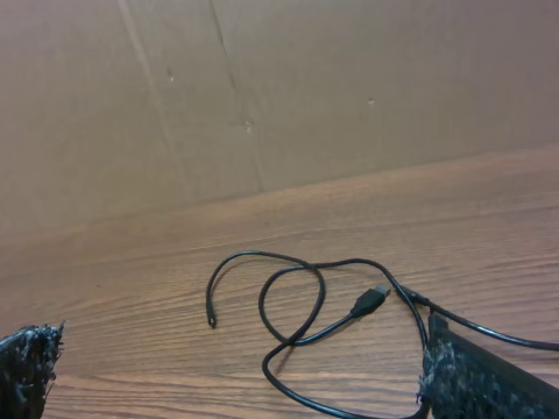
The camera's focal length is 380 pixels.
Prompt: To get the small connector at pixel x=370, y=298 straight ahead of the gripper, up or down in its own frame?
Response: Move down.

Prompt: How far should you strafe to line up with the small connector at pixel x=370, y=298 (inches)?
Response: Probably 5 inches to the right.

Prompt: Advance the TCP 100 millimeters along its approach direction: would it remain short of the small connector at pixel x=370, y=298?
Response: yep

